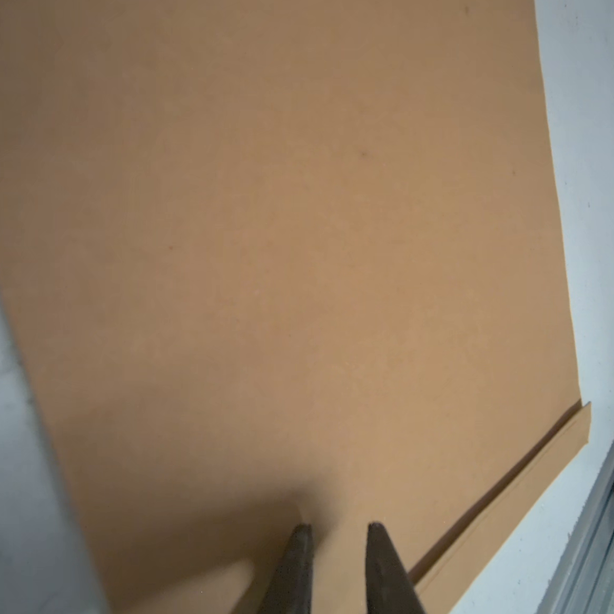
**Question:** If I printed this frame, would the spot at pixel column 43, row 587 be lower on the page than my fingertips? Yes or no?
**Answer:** yes

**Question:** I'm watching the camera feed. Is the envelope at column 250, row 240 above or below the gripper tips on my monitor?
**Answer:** above

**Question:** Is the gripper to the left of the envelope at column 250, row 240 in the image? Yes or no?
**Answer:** no

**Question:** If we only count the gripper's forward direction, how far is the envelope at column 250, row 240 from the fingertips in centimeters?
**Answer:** 2.6 cm

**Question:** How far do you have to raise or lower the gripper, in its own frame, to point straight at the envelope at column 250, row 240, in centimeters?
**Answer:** 6.6 cm up

